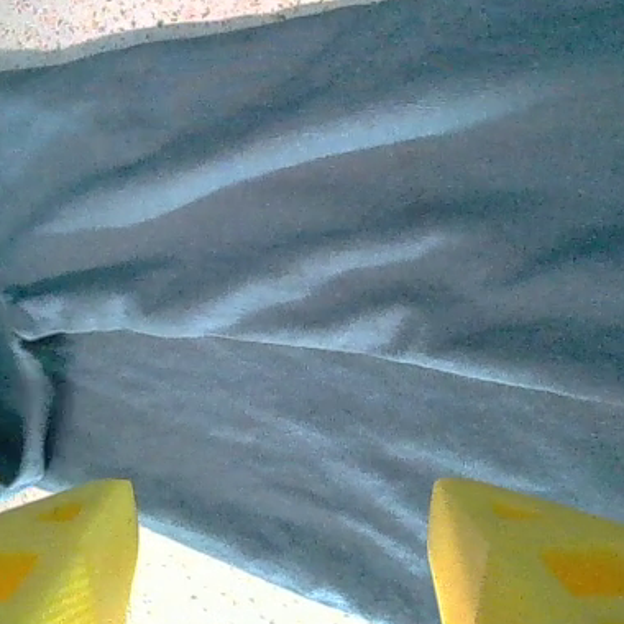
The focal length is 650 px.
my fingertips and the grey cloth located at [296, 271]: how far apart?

0.152 meters away.

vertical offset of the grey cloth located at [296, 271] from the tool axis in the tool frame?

The gripper should go 0.034 meters down.

